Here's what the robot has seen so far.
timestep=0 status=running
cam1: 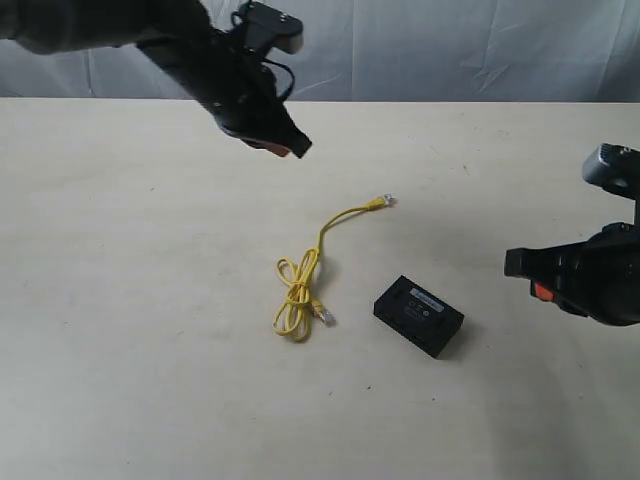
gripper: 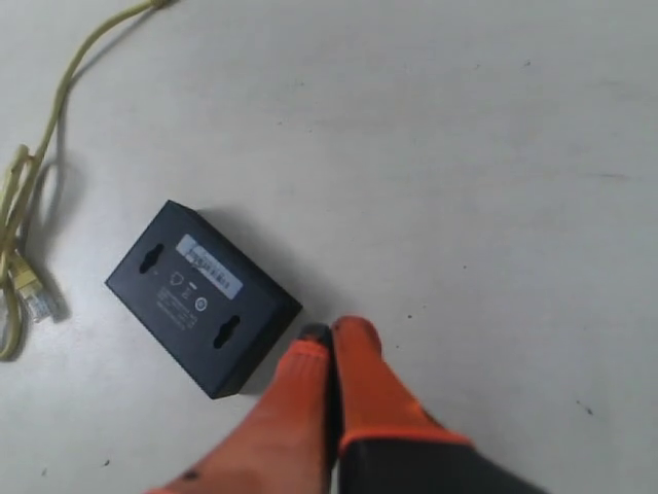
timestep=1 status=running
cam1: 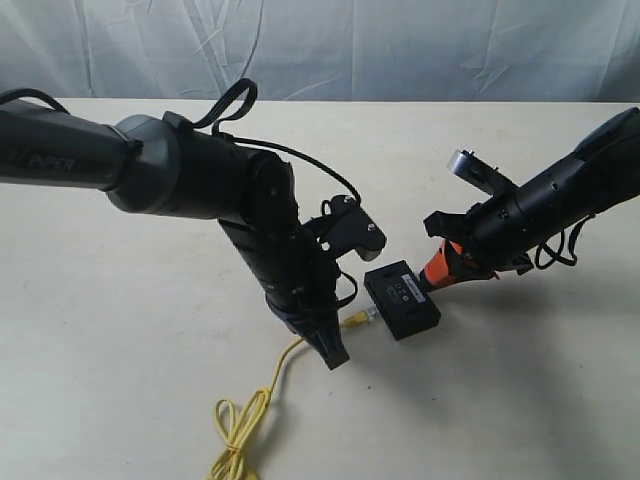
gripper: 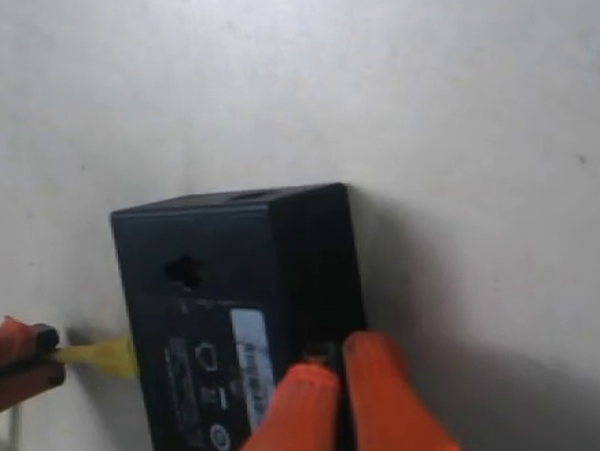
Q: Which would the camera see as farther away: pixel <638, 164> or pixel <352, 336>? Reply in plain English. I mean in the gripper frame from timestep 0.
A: Pixel <638, 164> is more distant.
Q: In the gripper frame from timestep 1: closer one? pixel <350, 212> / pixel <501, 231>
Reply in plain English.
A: Pixel <501, 231> is nearer.
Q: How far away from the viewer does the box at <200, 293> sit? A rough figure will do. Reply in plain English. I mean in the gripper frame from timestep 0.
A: Roughly 24 centimetres.
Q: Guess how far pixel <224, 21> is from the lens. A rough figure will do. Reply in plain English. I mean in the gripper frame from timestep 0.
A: Depth: 30 centimetres.
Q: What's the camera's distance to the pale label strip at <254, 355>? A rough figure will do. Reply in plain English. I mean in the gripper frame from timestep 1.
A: Close to 12 centimetres.
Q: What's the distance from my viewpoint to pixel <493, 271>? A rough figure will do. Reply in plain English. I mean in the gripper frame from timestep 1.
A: Approximately 12 centimetres.
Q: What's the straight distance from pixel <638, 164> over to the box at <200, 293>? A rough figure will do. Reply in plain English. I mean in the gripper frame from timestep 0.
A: ~20 centimetres
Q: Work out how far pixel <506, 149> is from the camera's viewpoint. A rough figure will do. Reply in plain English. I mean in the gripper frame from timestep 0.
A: Looks like 23 centimetres.
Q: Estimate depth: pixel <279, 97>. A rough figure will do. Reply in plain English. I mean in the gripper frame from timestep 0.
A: Roughly 28 centimetres.
